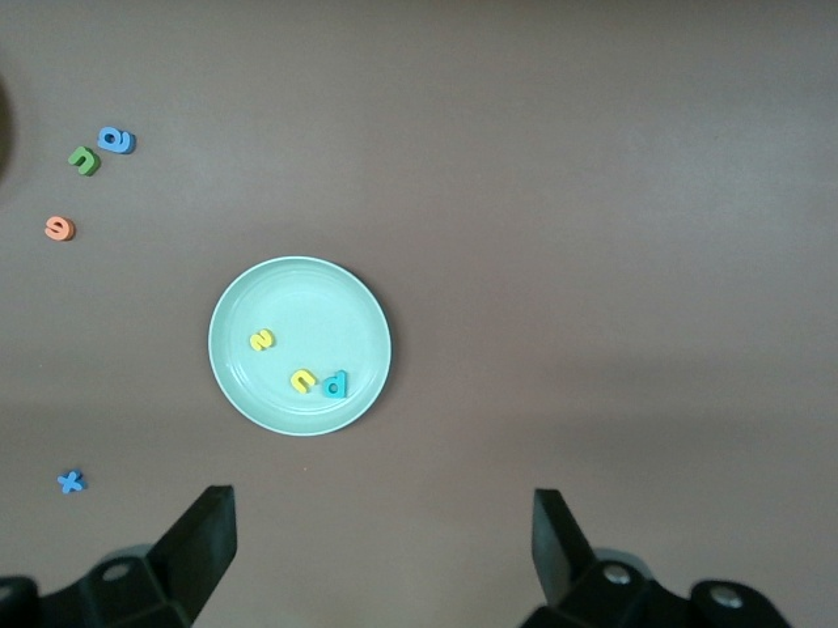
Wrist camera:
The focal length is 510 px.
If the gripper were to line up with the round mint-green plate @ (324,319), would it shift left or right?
Left, as far as I can tell.

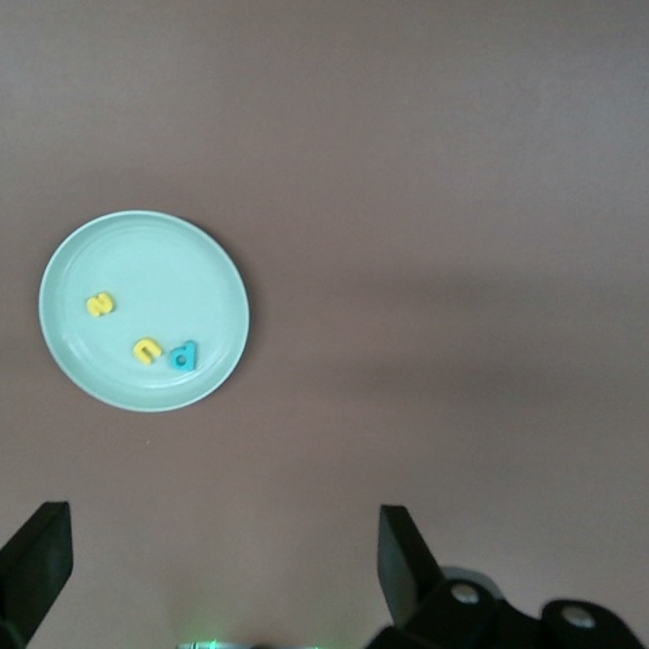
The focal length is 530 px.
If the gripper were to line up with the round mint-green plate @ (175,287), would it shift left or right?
Left, as far as I can tell.

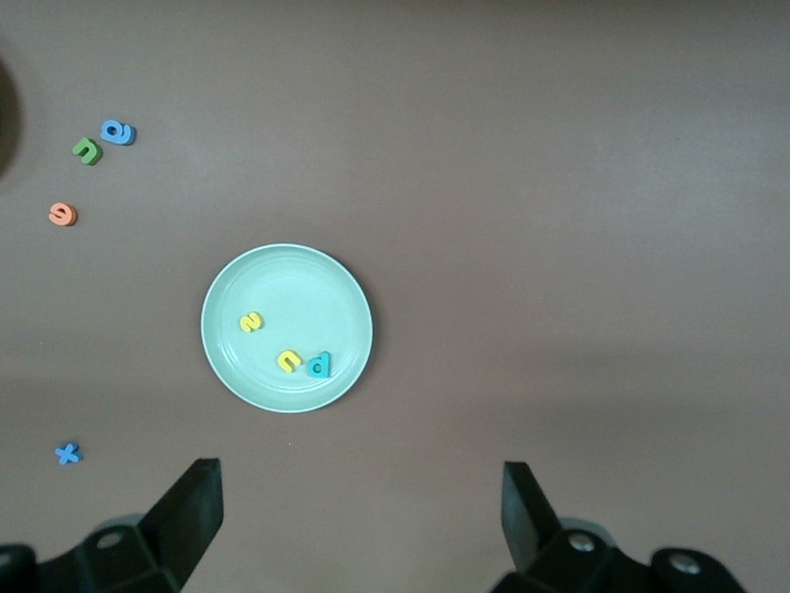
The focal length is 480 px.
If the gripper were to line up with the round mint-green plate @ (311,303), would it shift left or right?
Left, as far as I can tell.

